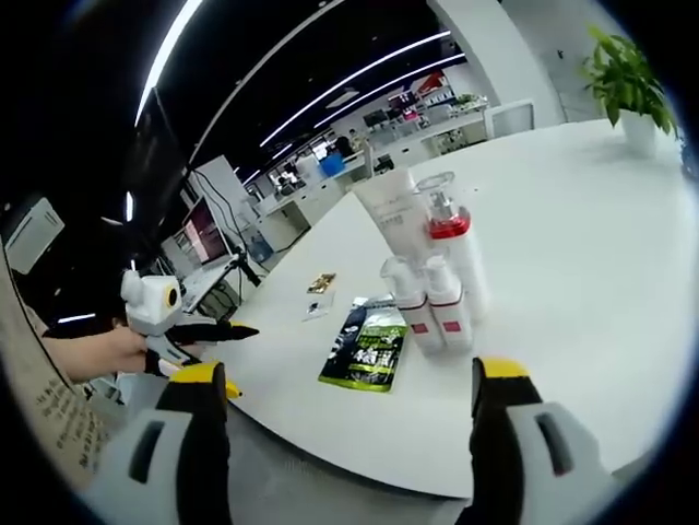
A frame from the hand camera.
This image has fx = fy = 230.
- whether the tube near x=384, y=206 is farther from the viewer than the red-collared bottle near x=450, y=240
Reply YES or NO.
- YES.
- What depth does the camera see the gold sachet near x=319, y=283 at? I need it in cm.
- 52.9 cm.
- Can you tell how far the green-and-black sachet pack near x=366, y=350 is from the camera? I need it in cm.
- 28.6 cm.
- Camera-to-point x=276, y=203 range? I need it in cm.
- 375.8 cm.
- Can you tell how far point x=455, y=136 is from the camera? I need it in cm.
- 353.7 cm.
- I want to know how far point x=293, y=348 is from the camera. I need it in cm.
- 37.7 cm.
